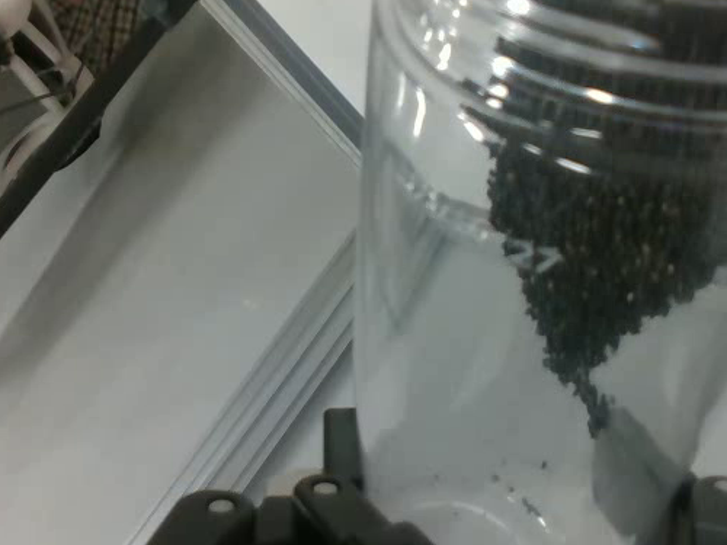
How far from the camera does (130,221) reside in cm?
174.0

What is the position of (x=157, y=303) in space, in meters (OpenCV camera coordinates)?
(-0.351, 0.052, 1.490)

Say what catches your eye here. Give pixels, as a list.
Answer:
- clear plastic jar (567, 275)

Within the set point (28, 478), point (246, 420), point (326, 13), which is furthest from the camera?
point (28, 478)

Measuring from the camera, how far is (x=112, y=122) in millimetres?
2130

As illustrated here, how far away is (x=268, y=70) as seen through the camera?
1.008 meters

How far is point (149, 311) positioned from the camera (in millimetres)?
1490

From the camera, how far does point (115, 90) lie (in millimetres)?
804

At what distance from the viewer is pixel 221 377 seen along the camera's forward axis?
4.120 ft

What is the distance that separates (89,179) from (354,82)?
1397 millimetres

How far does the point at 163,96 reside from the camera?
2039 mm

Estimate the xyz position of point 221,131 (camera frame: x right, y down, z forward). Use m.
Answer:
(-0.282, -0.281, 1.746)

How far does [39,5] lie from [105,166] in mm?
376

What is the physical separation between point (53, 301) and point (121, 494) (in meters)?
0.627

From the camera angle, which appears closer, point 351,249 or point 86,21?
point 351,249

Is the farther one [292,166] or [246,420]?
[292,166]

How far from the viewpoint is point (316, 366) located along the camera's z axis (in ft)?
3.454

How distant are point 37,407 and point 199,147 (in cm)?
59.7
